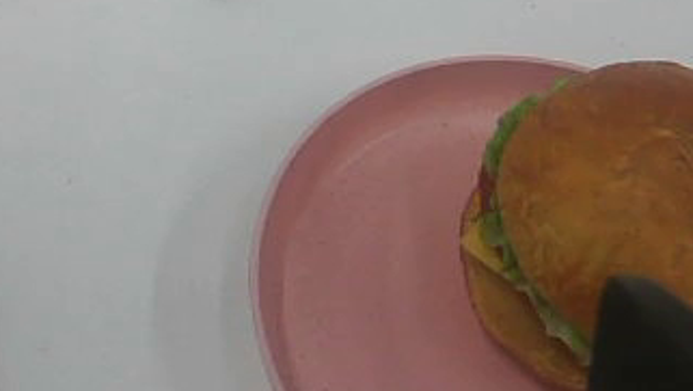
sideways move to the round pink plate at pixel [363, 320]	2.9 cm to the right
lateral correction for the burger at pixel [663, 195]	Right
forward gap from the jaw tips along the tool axis to the burger at pixel [663, 195]	17.6 cm
the round pink plate at pixel [363, 320] depth along approach from the jaw tips	22.8 cm
